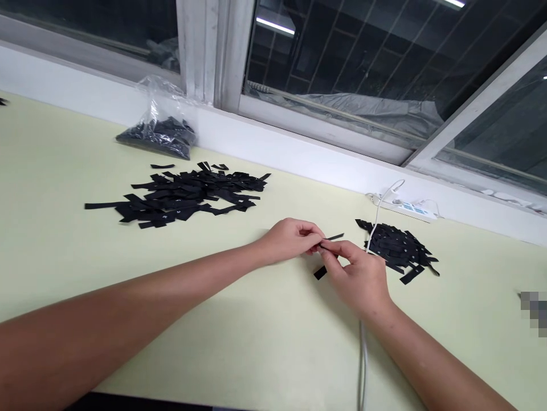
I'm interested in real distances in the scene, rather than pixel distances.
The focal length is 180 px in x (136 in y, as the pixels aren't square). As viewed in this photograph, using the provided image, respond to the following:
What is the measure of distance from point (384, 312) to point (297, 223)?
18.4cm

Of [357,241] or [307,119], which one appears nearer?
[357,241]

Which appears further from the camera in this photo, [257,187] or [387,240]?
[257,187]

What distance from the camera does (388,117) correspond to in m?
0.69

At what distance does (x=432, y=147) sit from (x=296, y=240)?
0.63 metres

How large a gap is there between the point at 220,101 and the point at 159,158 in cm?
32.3

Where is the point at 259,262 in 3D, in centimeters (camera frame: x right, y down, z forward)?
(-1.7, 9.9, 24.8)

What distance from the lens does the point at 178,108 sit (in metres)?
0.55

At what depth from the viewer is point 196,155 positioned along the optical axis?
57.2cm

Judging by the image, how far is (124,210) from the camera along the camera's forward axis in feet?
1.13

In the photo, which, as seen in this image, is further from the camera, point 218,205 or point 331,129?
point 331,129

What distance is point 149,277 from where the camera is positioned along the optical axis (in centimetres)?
20.5

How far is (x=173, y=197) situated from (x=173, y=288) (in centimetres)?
23.9

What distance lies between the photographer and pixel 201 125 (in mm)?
582

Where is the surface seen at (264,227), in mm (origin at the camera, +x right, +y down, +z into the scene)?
(-17, 59, 385)

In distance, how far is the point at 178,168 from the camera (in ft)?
1.62

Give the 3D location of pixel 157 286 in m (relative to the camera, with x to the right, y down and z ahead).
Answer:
(-0.108, 0.103, 0.196)

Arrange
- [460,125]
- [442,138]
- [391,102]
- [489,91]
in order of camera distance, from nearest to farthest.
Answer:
[489,91], [460,125], [442,138], [391,102]

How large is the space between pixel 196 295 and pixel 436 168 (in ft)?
2.65

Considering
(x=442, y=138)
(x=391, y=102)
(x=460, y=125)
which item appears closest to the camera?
(x=460, y=125)

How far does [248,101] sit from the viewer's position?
1.983 ft

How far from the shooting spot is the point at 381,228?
0.42 m

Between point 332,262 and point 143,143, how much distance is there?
0.58 meters
